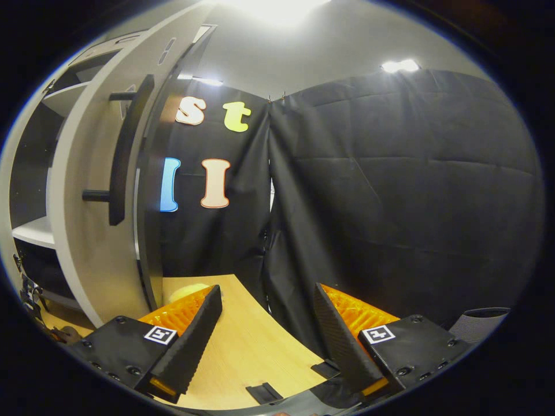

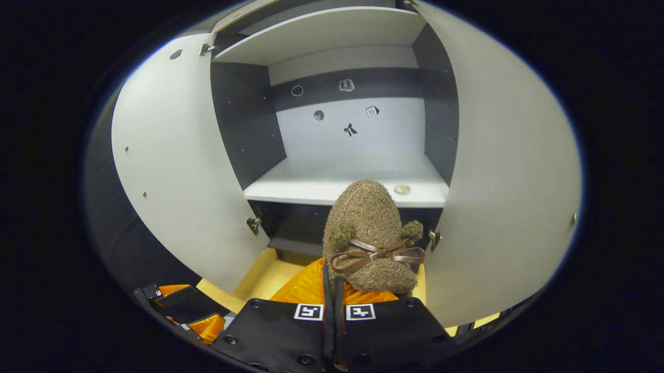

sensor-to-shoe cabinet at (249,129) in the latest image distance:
40.6 cm
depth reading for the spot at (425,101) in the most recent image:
36.9 cm
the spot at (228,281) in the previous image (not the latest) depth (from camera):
80.6 cm
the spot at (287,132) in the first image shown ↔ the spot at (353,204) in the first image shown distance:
67.5 cm
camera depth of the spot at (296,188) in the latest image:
37.4 cm
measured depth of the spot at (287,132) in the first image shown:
106.5 cm
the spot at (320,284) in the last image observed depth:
9.5 cm
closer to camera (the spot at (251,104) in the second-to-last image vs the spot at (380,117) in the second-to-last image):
The spot at (380,117) in the second-to-last image
